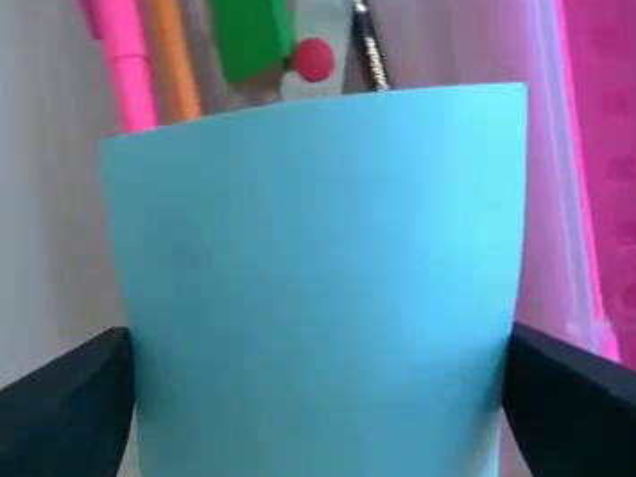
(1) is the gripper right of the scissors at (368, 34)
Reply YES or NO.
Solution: NO
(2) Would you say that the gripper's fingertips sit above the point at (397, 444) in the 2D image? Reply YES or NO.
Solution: YES
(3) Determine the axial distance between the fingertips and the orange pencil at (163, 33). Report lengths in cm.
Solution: 6.3
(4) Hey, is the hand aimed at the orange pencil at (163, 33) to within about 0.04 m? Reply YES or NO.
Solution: NO
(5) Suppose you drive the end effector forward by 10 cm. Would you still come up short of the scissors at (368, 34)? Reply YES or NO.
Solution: NO
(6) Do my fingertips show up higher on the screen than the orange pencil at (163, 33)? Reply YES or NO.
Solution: NO
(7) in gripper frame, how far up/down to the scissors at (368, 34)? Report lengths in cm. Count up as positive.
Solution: 5.5
